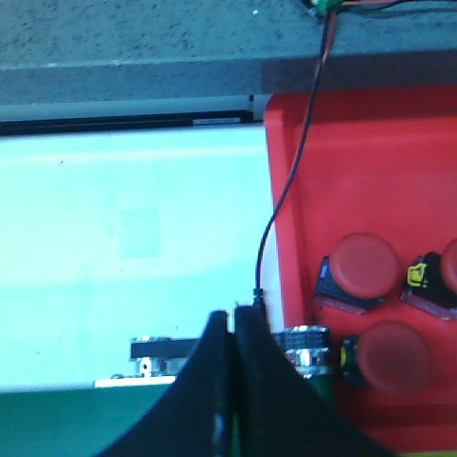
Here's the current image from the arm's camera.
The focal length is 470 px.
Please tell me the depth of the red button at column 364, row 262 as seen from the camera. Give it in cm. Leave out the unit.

25.7

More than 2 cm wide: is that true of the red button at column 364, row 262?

yes

